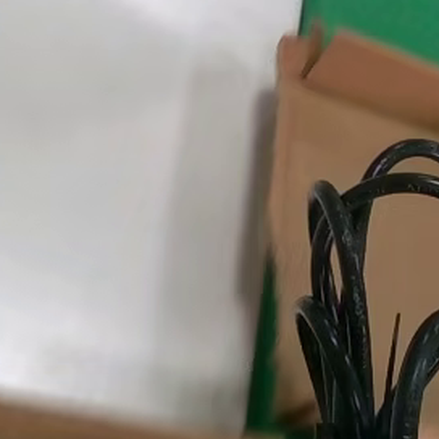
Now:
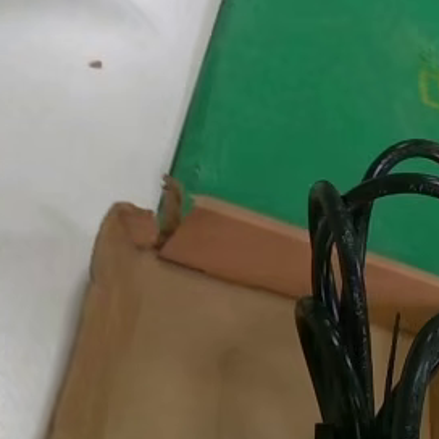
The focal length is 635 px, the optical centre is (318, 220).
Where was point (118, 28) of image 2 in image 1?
out of view
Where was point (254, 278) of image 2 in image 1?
[368, 100]
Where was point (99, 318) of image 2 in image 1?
[283, 107]
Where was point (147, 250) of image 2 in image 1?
[297, 79]
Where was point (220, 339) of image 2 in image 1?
[349, 140]
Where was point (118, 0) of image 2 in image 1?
out of view
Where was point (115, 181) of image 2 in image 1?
[264, 39]
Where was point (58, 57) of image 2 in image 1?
out of view
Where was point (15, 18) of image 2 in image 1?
out of view
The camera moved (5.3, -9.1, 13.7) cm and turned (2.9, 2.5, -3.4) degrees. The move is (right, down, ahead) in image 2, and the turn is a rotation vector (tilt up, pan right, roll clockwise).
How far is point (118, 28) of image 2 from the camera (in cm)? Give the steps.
In image 1: out of view, so can't triangulate
Estimated depth ≈ 37.6 cm
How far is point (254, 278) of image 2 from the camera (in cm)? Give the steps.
In image 1: (368, 100)
Lens distortion: small
Without the rotation = (368, 100) rotated by (-2.9, -2.5, 3.4) degrees = (346, 136)
Parallax in y = 136 − 278 = -142 px
Pixels from centre = 136 − 220 = -84 px
Depth = (focal length × move down − pixels from centre × move ahead) / parallax = (635 × (-9.1) − (-84) × 13.7) / (-142) = (-5778.5 − (-1150.8)) / (-142) = -4627.7 / (-142) = 32.6 cm
